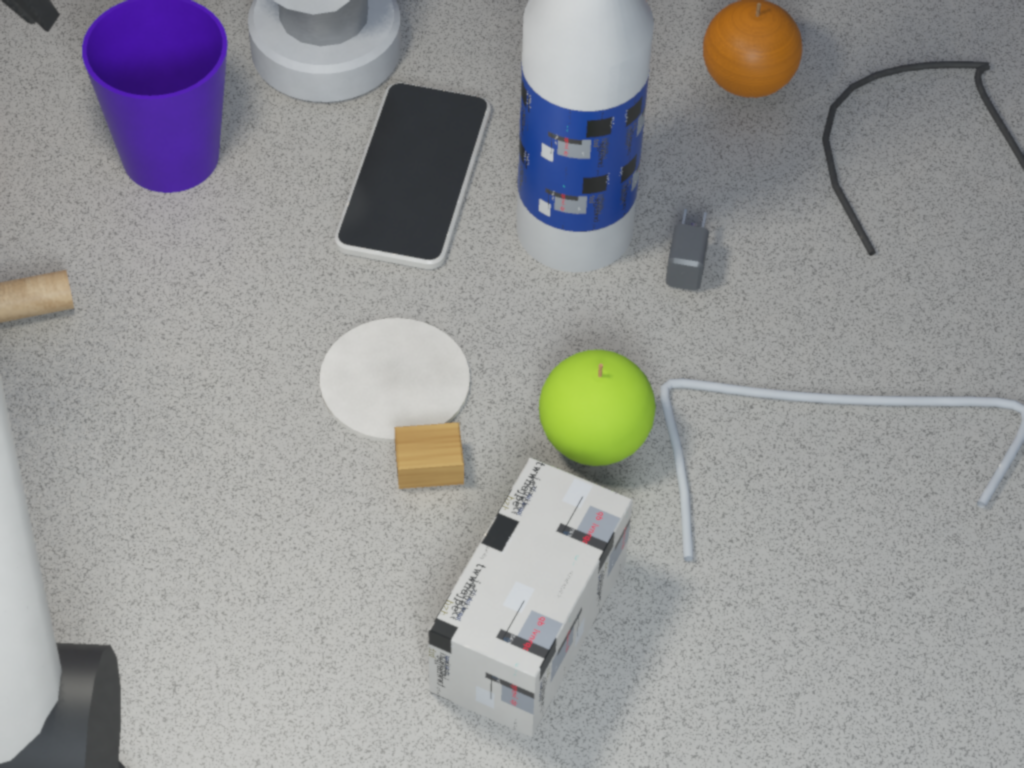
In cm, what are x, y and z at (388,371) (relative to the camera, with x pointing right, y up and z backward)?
(-7.6, 0.8, -141.8)

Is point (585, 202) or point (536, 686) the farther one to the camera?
point (585, 202)

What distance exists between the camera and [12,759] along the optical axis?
106.1 centimetres

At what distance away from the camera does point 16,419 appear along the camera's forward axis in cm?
139.5

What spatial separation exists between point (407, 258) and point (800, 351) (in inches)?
10.03

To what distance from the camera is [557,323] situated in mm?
1448

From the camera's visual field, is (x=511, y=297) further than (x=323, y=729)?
Yes

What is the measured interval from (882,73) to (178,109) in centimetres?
48.4

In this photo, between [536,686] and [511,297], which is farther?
[511,297]

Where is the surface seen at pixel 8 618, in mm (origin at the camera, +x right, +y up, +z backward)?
(-217, -101, -995)

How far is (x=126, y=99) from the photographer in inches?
55.79

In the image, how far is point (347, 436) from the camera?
4.571ft

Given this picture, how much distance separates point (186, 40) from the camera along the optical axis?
1.485 metres

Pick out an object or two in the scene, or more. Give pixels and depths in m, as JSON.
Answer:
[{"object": "plug", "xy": [687, 255], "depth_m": 1.446}, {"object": "box", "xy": [529, 596], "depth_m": 1.249}]

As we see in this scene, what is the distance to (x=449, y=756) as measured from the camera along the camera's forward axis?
1.268 metres

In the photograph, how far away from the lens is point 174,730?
127.4 cm

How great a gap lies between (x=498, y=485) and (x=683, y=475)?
0.110 metres

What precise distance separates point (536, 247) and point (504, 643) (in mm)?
327
